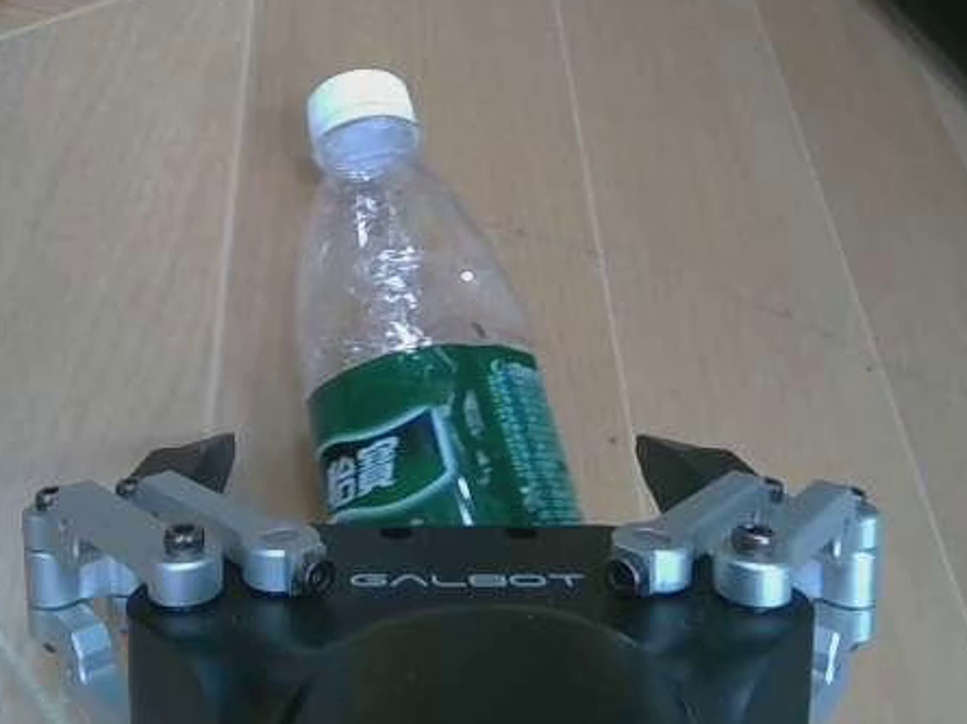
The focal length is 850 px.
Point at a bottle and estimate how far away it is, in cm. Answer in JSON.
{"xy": [433, 425], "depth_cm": 19.0}
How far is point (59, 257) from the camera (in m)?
0.234
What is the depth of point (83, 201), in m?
0.245
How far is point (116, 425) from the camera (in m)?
0.219
